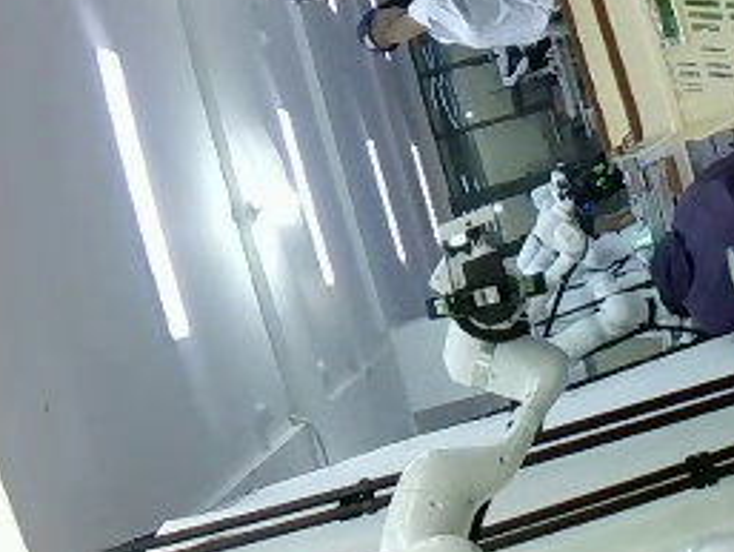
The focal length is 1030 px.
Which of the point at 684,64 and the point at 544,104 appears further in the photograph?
the point at 544,104

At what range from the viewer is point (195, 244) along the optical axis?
3.969 meters

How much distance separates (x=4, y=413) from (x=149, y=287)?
3.393 feet

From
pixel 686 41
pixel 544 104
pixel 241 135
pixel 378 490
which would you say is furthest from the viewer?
pixel 544 104

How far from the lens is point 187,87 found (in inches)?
169.08

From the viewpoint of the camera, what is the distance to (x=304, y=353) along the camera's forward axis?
15.308ft

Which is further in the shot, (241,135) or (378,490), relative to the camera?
(241,135)

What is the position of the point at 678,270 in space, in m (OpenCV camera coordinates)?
(0.757, -0.018, 2.419)

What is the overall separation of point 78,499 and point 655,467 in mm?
1676

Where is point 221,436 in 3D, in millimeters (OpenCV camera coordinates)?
(-538, 572, 3672)

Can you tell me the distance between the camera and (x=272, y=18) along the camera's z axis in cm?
545.7

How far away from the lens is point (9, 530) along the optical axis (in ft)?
8.102

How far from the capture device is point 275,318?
447.0cm

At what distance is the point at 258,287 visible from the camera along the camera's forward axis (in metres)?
4.406

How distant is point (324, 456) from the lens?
4.372m

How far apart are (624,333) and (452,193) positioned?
3.836m

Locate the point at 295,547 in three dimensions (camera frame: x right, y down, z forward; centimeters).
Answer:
(-15.2, 53.8, 199.9)

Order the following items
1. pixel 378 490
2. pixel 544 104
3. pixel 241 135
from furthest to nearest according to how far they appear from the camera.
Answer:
pixel 544 104 → pixel 241 135 → pixel 378 490

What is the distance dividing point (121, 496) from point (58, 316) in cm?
56.0

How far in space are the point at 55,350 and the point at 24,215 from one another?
1.326ft

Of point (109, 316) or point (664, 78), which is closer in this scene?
point (664, 78)

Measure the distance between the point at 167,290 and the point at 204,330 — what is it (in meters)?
0.268

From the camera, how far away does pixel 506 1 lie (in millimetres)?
3218
